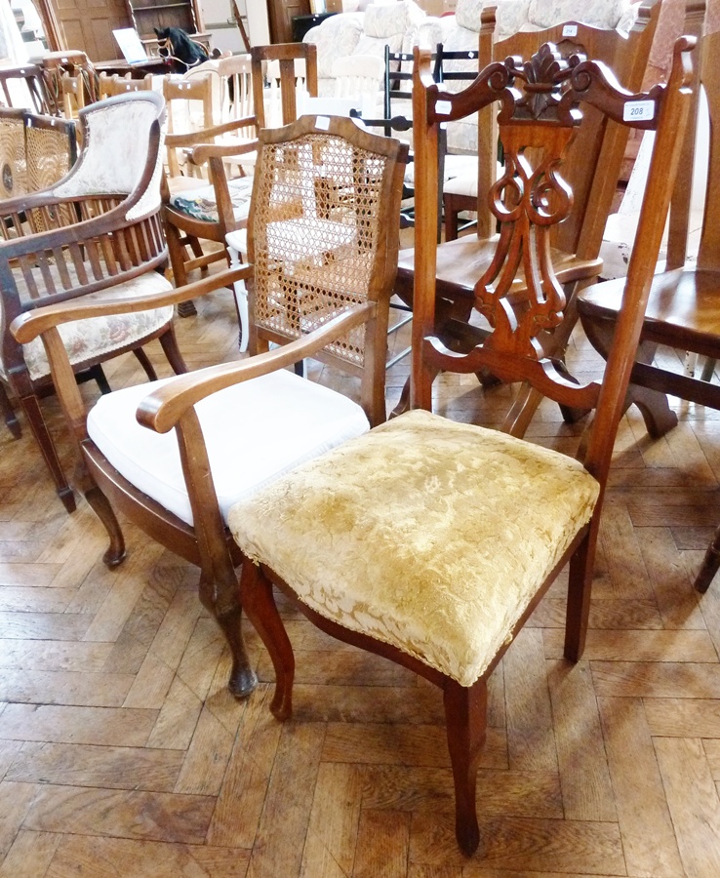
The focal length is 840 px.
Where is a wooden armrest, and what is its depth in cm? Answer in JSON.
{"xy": [117, 306], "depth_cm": 145.0}
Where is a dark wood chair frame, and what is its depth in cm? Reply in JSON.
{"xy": [510, 354], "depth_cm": 124.9}
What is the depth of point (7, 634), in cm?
157.2
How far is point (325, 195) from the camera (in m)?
1.443
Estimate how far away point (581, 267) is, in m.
1.640
